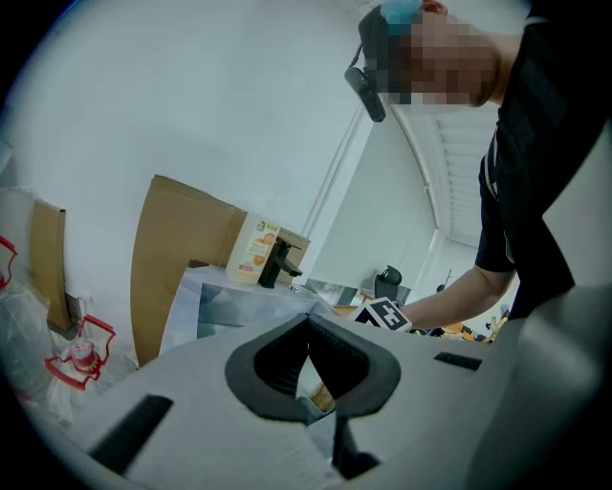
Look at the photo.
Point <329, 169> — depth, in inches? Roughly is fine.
25 in from the camera.

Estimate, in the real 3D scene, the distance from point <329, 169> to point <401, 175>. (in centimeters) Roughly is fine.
Best guess: 133 cm.

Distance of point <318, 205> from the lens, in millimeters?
I'd estimate 635 mm.

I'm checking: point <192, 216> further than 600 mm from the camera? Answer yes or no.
no

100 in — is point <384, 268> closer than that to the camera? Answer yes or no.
yes

